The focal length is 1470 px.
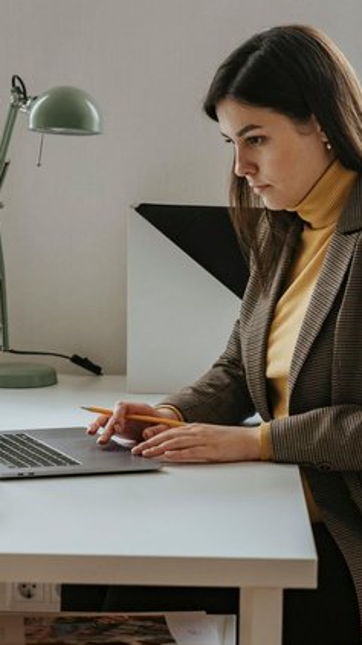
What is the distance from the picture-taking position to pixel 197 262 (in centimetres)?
268

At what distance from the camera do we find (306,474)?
81.8 inches

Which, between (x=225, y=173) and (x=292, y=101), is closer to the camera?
(x=292, y=101)

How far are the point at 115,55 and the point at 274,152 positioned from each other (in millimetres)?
721

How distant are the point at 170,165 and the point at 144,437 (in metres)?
0.83

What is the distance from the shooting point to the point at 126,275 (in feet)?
9.40

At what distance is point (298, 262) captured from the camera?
2.32 meters

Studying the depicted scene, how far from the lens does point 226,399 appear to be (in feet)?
7.88

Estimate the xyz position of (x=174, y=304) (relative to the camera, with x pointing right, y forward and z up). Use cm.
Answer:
(-1, 270, 3)

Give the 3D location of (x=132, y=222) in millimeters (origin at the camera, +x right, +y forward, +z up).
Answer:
(-90, 2710, 183)

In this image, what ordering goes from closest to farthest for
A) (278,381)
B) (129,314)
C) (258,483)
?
1. (258,483)
2. (278,381)
3. (129,314)

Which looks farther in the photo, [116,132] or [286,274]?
[116,132]

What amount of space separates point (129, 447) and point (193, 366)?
22.6 inches

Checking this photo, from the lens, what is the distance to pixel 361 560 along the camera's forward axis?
6.55ft

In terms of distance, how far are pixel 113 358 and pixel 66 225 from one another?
10.8 inches

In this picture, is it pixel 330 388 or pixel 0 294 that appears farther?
pixel 0 294

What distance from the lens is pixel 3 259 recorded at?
2849mm

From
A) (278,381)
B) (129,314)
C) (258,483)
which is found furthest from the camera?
(129,314)

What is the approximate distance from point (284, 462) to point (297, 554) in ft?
1.53

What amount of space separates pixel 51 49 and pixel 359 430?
3.82ft

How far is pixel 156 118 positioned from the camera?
2819 mm

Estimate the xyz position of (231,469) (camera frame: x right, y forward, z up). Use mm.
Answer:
(70, 2013, -203)

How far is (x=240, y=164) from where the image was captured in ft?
7.33
